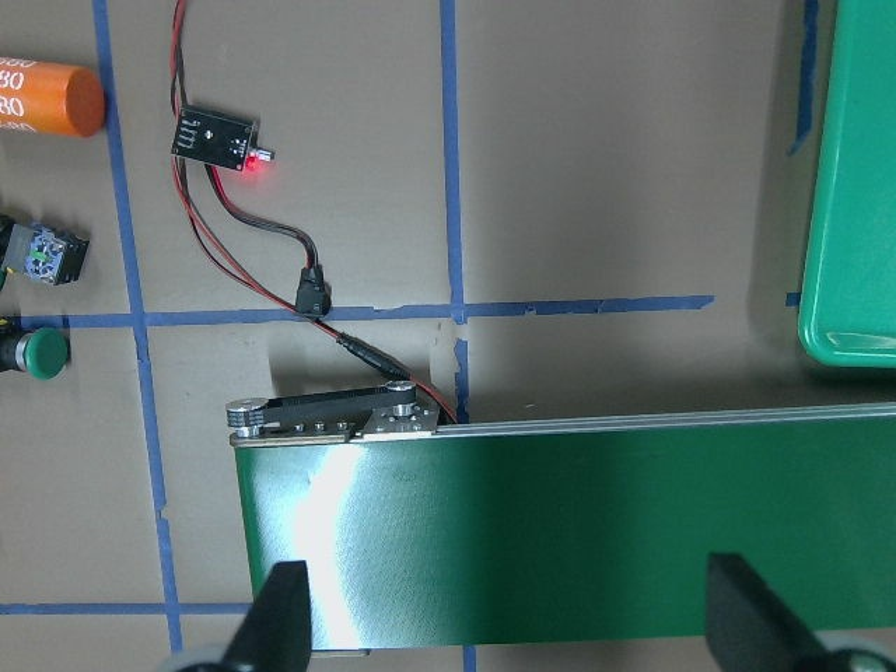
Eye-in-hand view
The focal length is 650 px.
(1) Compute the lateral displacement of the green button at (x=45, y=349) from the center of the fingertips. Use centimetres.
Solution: 31.0 centimetres left
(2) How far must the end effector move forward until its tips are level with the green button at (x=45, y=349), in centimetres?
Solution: 31.1 centimetres
